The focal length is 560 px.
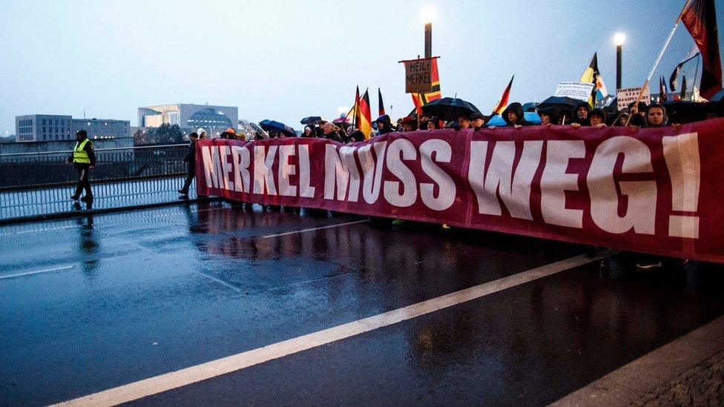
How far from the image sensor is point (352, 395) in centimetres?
366

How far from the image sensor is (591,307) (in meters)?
5.39

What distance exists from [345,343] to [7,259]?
645 cm

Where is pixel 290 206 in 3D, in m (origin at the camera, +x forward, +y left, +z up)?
(12.56, 1.62, -0.07)

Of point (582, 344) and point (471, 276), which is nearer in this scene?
point (582, 344)

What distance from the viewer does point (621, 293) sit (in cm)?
582

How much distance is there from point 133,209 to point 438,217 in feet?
27.5

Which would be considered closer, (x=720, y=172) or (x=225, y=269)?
(x=720, y=172)

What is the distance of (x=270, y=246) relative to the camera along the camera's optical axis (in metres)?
8.66

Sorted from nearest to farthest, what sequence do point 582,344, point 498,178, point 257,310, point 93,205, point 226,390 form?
point 226,390 → point 582,344 → point 257,310 → point 498,178 → point 93,205

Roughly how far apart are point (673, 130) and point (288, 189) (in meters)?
7.85

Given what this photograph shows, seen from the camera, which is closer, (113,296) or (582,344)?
(582,344)

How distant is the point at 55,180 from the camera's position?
1585 cm

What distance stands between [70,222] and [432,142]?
811cm

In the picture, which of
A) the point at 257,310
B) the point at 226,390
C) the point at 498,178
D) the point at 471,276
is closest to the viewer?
the point at 226,390

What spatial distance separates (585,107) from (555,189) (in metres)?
2.87

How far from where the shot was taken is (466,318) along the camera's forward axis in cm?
514

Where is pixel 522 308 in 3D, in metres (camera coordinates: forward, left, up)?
(5.39, -1.56, -1.02)

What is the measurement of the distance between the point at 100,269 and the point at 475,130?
19.0 feet

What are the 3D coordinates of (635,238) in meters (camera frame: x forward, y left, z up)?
(6.70, -3.30, -0.42)

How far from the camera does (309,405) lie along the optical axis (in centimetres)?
352

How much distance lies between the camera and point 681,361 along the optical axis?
408 centimetres

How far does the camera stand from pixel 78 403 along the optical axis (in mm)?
3619
